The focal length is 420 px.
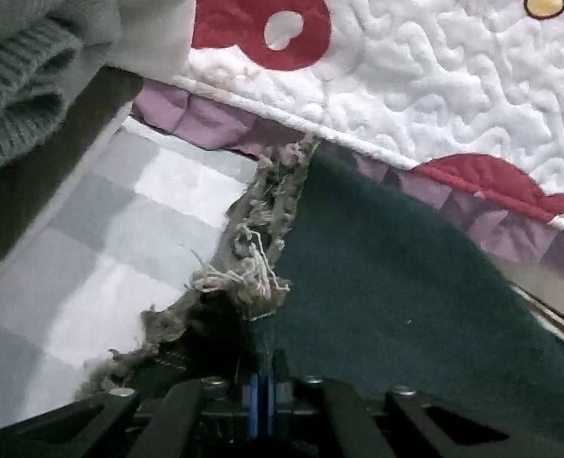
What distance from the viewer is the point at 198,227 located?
0.885 ft

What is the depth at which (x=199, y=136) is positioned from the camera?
0.34m

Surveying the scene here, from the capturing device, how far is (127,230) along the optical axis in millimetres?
241

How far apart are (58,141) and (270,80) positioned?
0.21m

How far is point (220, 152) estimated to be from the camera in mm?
351

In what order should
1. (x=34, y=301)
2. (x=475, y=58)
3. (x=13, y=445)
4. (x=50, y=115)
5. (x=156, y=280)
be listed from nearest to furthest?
(x=13, y=445) → (x=50, y=115) → (x=34, y=301) → (x=156, y=280) → (x=475, y=58)

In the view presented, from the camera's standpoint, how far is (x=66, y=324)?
0.18m

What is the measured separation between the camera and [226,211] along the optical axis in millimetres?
294

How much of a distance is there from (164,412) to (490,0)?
34.9cm

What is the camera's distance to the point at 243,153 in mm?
361

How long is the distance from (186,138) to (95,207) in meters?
0.12

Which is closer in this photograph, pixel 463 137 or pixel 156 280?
pixel 156 280

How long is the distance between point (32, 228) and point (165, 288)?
0.256 feet

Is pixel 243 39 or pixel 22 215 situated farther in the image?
pixel 243 39

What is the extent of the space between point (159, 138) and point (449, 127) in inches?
9.30

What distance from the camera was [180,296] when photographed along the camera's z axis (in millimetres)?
223

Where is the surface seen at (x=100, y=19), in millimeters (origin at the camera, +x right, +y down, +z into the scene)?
(-62, -75, 128)

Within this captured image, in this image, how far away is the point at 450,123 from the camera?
333 mm

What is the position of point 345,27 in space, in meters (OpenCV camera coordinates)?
(0.052, -0.160, 0.312)

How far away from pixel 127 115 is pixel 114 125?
4.3cm

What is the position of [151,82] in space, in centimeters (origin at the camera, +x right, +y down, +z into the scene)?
(-10.7, -12.5, 33.5)

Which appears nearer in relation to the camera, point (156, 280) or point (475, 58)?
point (156, 280)

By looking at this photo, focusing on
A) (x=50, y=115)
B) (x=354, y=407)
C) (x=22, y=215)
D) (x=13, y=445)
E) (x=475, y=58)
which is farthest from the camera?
(x=475, y=58)
